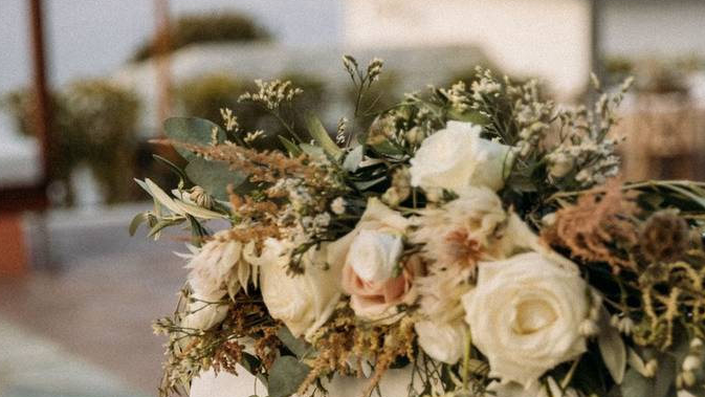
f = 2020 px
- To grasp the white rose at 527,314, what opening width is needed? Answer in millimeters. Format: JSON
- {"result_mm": 75}
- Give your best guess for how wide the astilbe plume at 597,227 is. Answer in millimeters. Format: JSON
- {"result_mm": 56}
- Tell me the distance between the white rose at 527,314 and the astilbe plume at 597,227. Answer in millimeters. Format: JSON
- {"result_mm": 70}
